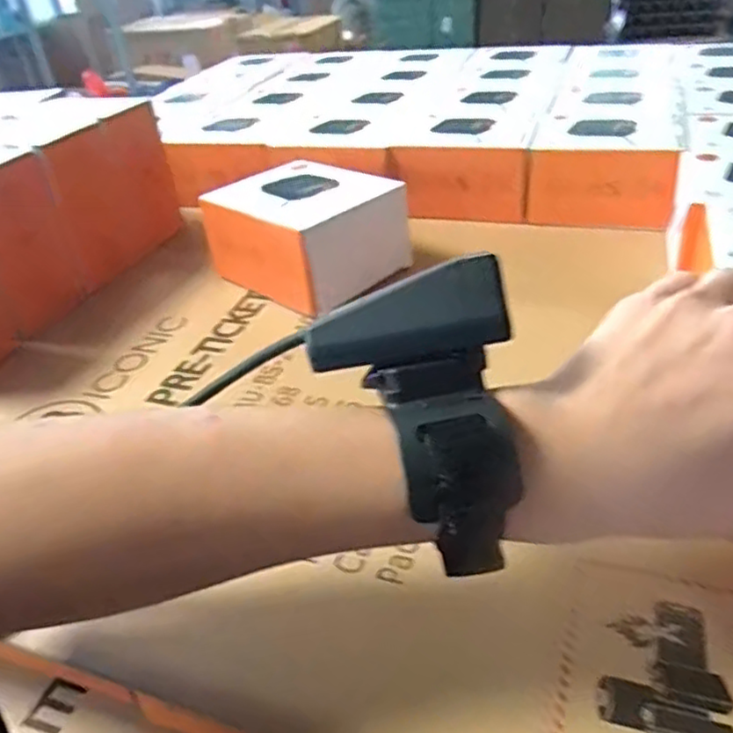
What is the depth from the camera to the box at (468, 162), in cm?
58.6
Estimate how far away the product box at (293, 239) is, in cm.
48.7
